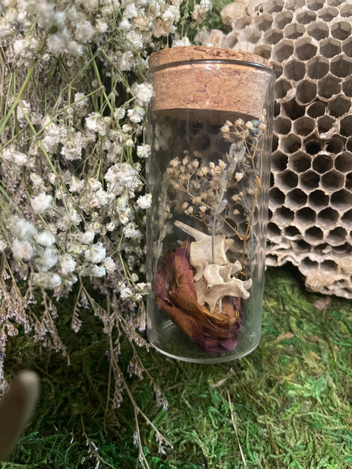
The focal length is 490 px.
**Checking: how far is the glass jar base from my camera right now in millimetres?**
Roughly 128 mm.

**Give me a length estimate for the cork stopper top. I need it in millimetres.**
Roughly 28 mm.

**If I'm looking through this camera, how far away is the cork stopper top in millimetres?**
Roughly 112 mm.

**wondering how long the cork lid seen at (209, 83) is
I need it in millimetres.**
Roughly 28 mm.

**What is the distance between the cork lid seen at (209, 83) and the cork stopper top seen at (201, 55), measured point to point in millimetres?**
Roughly 7 mm.

